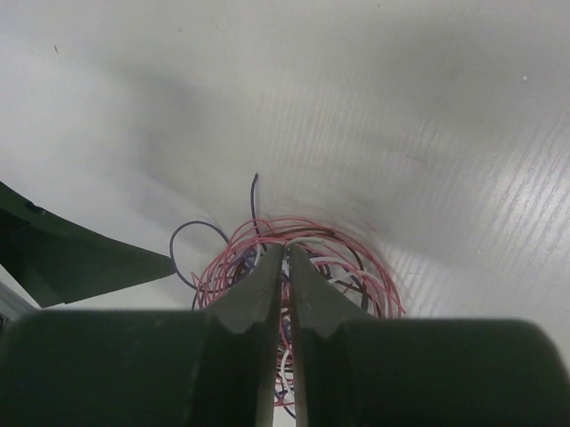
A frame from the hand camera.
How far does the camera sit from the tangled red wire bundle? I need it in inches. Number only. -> 7.9
